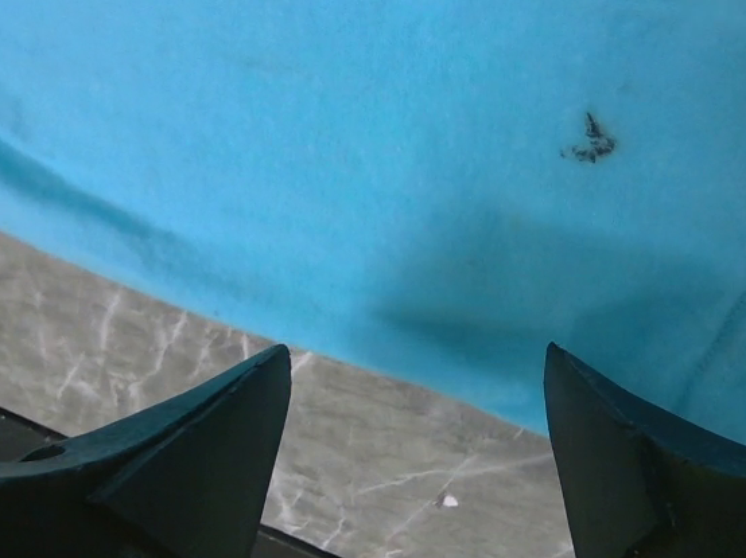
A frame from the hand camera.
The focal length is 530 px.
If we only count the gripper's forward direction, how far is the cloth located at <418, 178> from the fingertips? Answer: The cloth located at <418, 178> is 4.0 cm ahead.
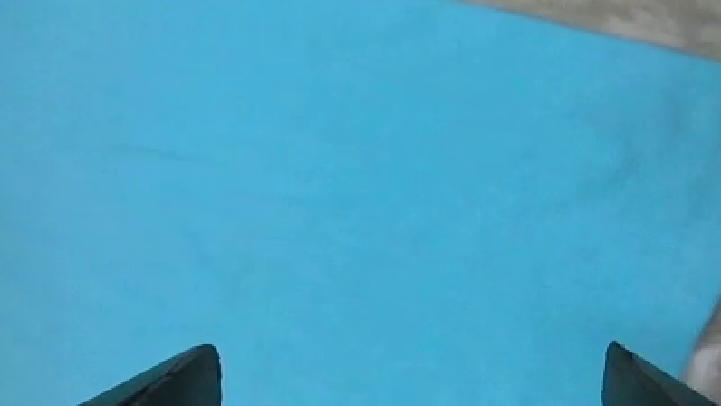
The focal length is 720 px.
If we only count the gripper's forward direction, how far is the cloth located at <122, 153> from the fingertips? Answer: The cloth located at <122, 153> is 20.0 cm ahead.
